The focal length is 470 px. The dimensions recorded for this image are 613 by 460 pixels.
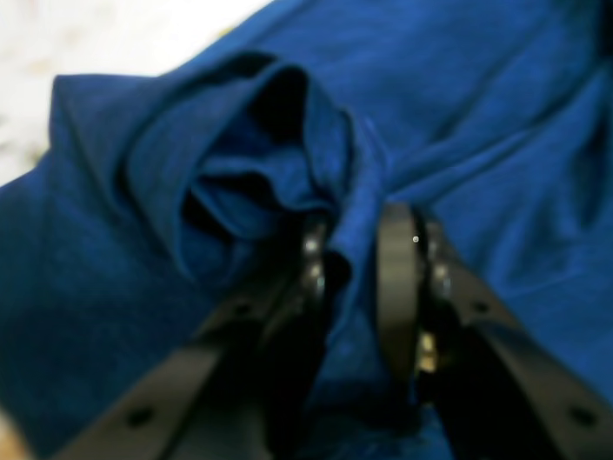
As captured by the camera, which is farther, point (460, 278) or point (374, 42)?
point (374, 42)

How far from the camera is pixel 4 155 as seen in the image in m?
0.190

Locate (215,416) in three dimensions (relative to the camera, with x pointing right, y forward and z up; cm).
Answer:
(-1.3, 6.7, -2.6)

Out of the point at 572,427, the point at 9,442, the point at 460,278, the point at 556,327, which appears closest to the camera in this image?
the point at 572,427

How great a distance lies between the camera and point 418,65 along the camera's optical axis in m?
0.153

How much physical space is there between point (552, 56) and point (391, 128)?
58mm

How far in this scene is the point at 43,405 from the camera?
16.0 centimetres

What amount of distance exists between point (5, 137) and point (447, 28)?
0.164 m

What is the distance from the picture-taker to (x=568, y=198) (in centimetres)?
14.2

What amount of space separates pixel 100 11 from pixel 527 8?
153mm

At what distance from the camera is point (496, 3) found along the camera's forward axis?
0.158 meters

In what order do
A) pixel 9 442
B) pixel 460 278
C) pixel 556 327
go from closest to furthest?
1. pixel 460 278
2. pixel 556 327
3. pixel 9 442

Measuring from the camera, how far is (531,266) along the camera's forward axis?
0.462 feet

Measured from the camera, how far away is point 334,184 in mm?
122

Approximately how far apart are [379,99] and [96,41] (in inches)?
4.32

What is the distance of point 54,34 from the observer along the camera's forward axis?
0.629 feet

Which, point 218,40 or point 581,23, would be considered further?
point 218,40

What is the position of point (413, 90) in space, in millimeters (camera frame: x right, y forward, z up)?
(35, 152, 45)

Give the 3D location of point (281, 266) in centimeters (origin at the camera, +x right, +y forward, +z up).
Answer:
(-0.5, 10.1, -0.8)

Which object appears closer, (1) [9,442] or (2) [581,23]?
(2) [581,23]

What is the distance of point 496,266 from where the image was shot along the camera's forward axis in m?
0.141

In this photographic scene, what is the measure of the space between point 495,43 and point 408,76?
31 mm
